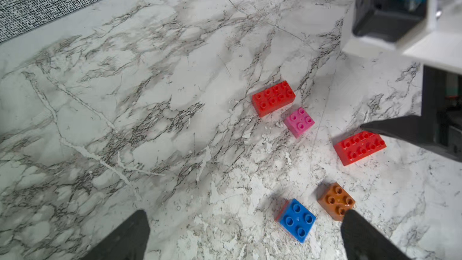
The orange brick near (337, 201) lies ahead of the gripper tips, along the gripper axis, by 11.2 cm.
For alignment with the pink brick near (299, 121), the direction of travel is right.
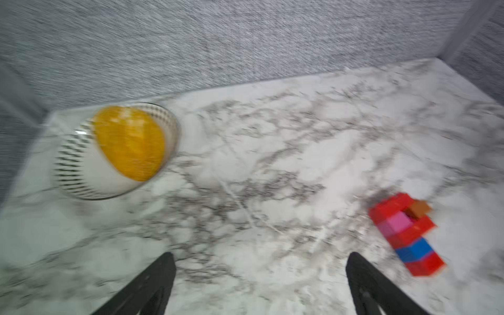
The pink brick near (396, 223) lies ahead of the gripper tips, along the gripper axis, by 12.5 cm.
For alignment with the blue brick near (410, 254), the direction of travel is right.
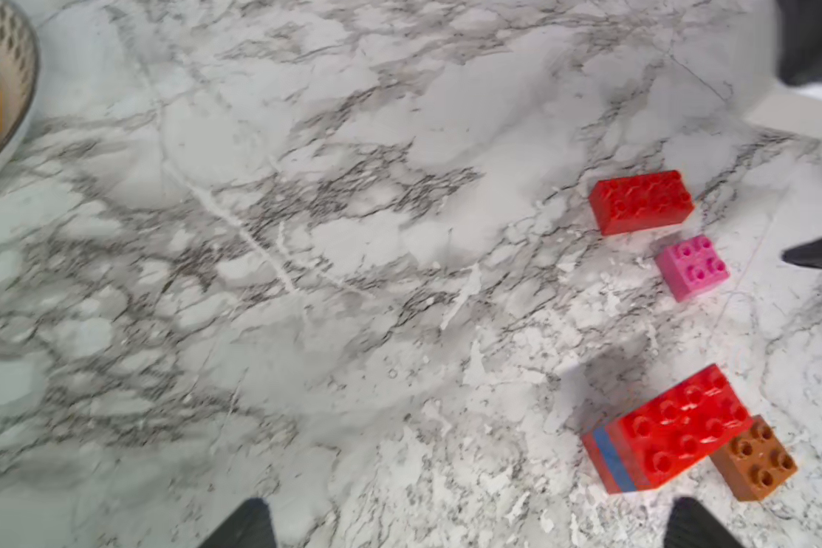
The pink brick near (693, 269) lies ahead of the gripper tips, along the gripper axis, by 20.1 cm.
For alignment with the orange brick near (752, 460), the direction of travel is right.
